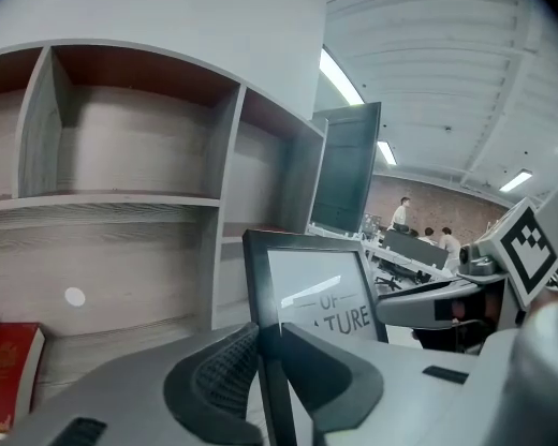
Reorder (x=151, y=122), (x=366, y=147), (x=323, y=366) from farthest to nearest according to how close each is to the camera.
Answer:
(x=366, y=147), (x=151, y=122), (x=323, y=366)

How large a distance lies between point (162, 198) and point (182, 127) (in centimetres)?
20.1

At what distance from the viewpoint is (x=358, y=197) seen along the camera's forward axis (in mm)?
793

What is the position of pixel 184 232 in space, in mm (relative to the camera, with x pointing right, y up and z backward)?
(-219, -17, -338)

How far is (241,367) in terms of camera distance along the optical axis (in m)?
0.072

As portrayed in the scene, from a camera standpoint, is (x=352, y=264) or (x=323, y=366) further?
(x=352, y=264)

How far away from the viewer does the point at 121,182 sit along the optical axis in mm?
231

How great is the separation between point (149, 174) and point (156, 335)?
381mm

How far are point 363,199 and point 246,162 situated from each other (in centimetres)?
62.5

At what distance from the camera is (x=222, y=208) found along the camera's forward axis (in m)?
0.262

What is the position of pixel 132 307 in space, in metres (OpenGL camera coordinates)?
(-0.354, -0.196, -0.269)

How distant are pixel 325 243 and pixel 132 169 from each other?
0.362 meters

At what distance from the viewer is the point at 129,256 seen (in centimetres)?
26.0

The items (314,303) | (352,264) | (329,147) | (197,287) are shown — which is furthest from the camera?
(329,147)

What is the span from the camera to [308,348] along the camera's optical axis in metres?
0.069

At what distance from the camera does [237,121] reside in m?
0.245

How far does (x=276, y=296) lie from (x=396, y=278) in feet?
10.642

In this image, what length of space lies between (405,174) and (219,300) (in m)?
5.114

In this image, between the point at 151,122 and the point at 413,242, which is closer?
the point at 151,122

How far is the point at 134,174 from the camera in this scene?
24.6cm

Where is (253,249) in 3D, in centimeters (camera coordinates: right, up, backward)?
(-1.9, -2.0, -11.9)

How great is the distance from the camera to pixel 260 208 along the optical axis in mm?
484

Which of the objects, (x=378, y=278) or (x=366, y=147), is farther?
(x=378, y=278)
